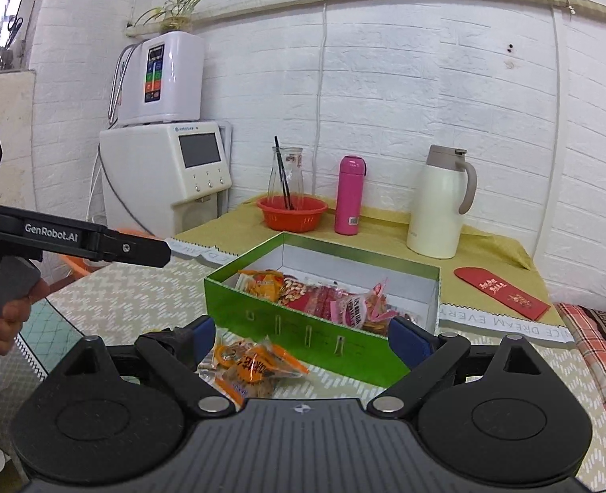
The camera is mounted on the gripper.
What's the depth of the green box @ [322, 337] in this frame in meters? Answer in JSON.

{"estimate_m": 0.301}

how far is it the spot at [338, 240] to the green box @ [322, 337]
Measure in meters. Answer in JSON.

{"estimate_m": 0.443}

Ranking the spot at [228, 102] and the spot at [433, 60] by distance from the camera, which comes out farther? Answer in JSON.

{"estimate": "spot at [228, 102]"}

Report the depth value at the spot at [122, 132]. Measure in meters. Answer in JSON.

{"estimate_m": 0.767}

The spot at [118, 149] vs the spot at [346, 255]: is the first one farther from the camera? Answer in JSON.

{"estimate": true}

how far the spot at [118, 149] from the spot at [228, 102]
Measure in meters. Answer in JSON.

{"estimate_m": 0.398}

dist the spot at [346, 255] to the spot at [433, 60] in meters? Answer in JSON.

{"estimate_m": 0.576}

